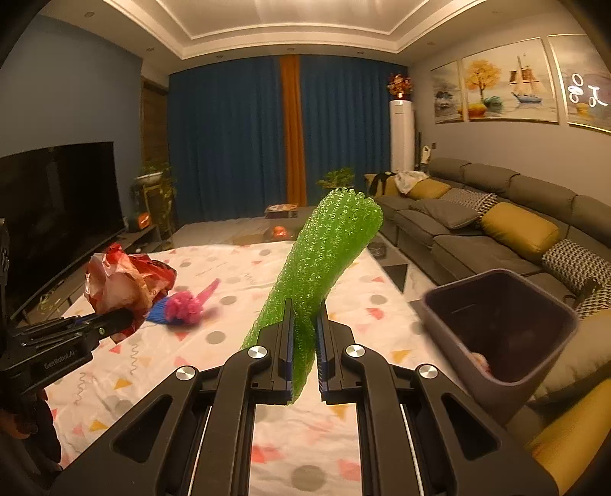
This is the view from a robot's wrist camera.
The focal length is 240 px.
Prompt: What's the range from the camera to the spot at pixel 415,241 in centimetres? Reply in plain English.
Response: The spot at pixel 415,241 has a depth from the camera of 175.5 centimetres.

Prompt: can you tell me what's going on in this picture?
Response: a black gripper is holding up a bumpy green item over a patterned table in a living room, with a grey sofa and an open bin on the right and another gripper holding a crumpled red and clear wrapper on the left.

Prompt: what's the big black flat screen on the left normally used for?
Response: watching shows and movies

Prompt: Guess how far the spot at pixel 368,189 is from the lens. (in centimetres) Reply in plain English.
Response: The camera sees the spot at pixel 368,189 at a depth of 272.7 centimetres.

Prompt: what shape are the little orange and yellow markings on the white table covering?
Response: triangles

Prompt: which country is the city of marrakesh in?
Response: marrakesh is in morocco.

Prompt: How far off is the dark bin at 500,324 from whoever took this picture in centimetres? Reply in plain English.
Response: In this image, the depth of the dark bin at 500,324 is roughly 34.2 centimetres.

